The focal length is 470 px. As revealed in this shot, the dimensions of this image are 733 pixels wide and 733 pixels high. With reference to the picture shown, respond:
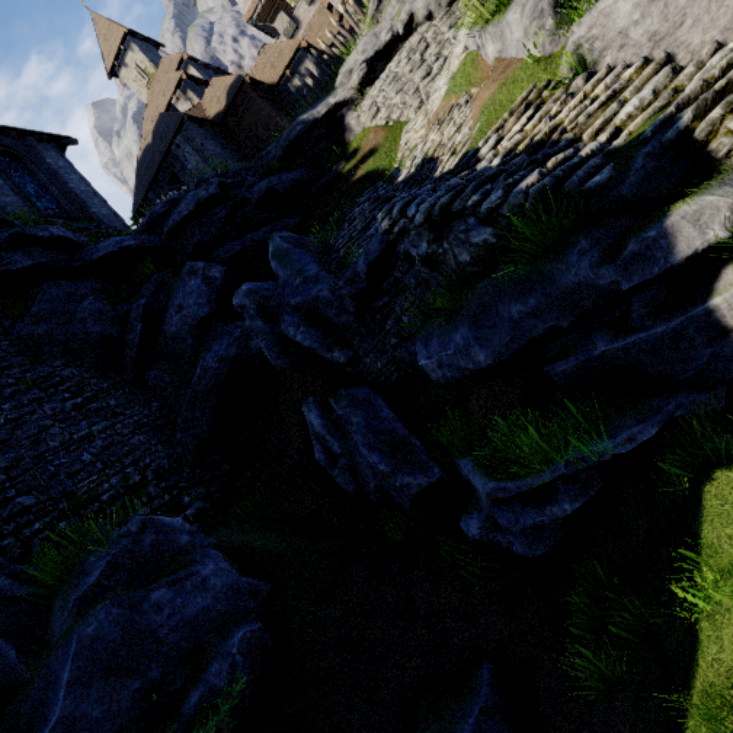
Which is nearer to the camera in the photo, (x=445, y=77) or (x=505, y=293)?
(x=505, y=293)

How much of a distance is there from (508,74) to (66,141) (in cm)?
2138

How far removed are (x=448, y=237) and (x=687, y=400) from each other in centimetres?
406

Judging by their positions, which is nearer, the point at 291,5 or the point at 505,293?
the point at 505,293

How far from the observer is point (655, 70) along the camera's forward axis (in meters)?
7.02

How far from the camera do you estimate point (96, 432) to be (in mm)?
13179

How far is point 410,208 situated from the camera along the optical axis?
7969 mm

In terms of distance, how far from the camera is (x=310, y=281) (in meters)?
11.6

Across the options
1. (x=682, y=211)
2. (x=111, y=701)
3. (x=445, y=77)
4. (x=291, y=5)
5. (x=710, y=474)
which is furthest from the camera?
(x=291, y=5)

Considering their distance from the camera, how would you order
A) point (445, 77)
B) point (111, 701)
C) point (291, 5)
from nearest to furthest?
point (111, 701) < point (445, 77) < point (291, 5)

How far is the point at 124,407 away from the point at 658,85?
14716 millimetres

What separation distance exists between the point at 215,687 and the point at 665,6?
1122 cm

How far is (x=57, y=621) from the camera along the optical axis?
721 centimetres

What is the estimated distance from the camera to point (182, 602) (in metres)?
7.10

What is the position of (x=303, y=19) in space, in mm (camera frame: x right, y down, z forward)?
(-5635, -29657, 42327)

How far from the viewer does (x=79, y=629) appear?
20.0ft

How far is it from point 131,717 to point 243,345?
1112 cm

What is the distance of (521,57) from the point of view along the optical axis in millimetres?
9992

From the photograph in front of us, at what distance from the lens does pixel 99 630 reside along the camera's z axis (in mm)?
6199

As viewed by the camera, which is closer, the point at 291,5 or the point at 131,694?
the point at 131,694

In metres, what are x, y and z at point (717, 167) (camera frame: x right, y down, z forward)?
(3.51, -1.96, 5.09)

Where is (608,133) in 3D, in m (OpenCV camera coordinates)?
(3.21, -3.08, 6.71)

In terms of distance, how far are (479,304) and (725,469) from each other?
3.37 meters
